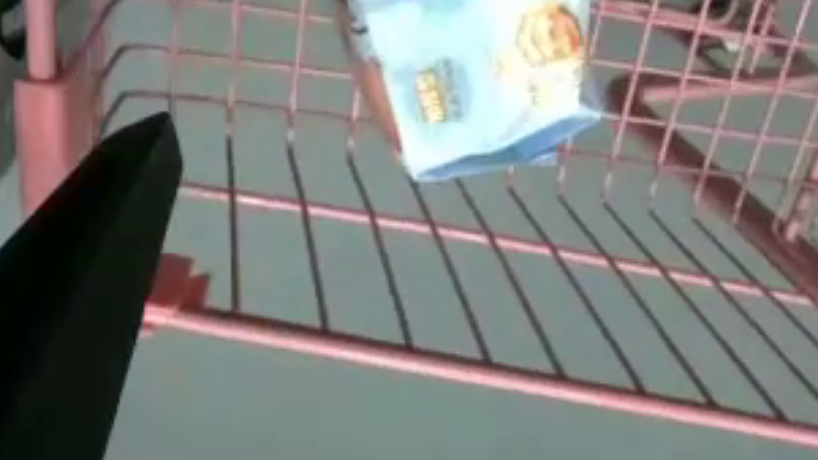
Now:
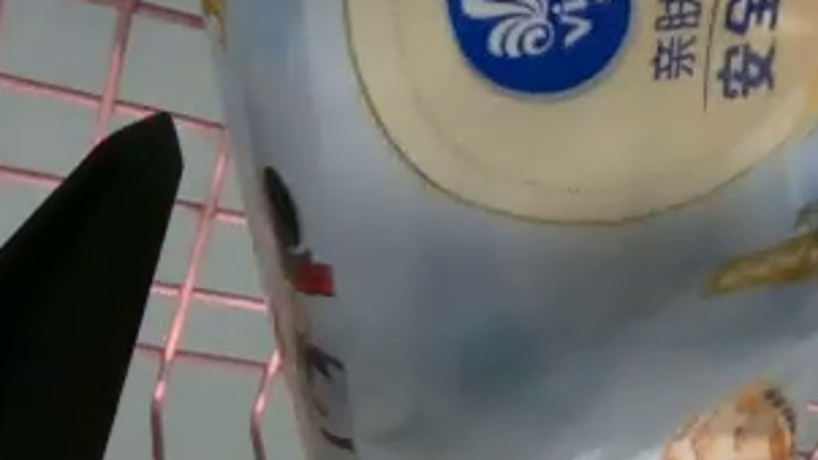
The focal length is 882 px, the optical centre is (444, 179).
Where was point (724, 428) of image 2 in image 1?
[543, 29]
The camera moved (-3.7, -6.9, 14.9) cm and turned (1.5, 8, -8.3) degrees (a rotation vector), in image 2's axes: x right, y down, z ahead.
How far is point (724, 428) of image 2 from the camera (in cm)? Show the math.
Same point in image 1: (543, 29)
Lens distortion: small
Without the rotation = (543, 29) rotated by (-1.5, -8, 8.3) degrees = (438, 60)
Disparity in y = 60 − 428 = -368 px
Pixels from centre = 60 − 179 = -119 px
Depth = (focal length × move down − pixels from centre × move ahead) ÷ disparity = (882 × (-6.9) − (-119) × 14.9) ÷ (-368) = (-6085.8 − (-1773.1)) ÷ (-368) = -4312.7 ÷ (-368) = 11.7 cm
